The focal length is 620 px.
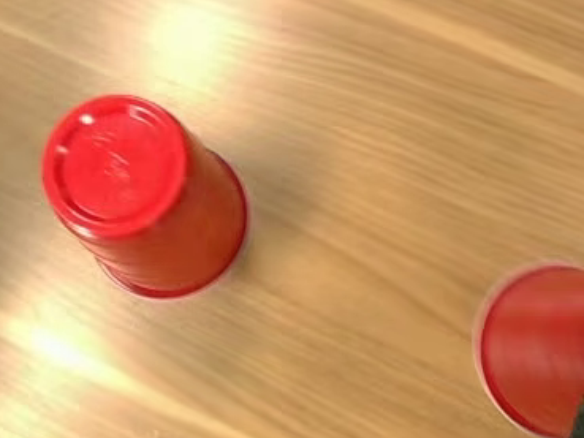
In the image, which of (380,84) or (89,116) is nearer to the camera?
(89,116)

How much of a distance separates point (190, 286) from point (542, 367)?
0.610ft

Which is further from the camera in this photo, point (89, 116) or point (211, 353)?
point (211, 353)

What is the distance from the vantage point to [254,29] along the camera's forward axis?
0.39 m

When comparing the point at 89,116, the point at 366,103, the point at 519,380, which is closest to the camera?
the point at 89,116

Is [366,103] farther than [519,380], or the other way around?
[366,103]

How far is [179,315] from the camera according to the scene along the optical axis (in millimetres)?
351

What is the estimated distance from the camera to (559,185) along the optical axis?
36.4 cm

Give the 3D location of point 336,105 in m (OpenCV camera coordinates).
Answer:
(0.027, -0.070, 0.375)

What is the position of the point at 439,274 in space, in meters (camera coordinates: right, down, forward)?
(0.084, 0.032, 0.355)

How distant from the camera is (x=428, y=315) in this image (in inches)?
13.80

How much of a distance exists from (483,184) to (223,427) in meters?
0.20

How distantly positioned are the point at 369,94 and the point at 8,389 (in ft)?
0.90

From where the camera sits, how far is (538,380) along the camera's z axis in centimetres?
28.5

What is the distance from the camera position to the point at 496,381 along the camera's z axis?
13.07 inches

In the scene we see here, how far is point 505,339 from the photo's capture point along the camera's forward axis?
31.7 centimetres

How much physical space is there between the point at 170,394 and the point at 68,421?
0.192ft

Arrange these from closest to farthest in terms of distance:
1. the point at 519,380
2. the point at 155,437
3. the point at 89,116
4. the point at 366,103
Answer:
1. the point at 89,116
2. the point at 519,380
3. the point at 155,437
4. the point at 366,103

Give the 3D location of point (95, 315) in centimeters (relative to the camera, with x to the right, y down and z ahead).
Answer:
(-11.3, 5.6, 35.1)

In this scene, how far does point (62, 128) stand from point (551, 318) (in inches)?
9.09

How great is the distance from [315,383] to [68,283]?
153 mm

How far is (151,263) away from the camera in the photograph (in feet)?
0.96

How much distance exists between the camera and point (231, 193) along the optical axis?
33.9 centimetres
